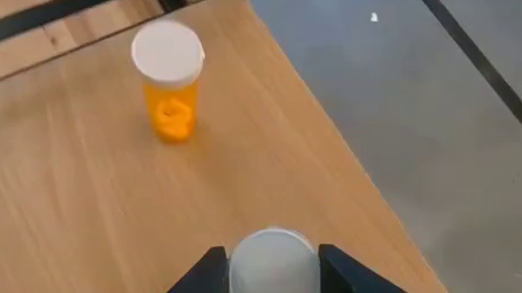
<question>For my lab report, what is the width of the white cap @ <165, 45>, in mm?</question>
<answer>Approximately 26 mm</answer>
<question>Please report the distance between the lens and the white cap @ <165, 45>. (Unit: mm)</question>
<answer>Approximately 140 mm</answer>
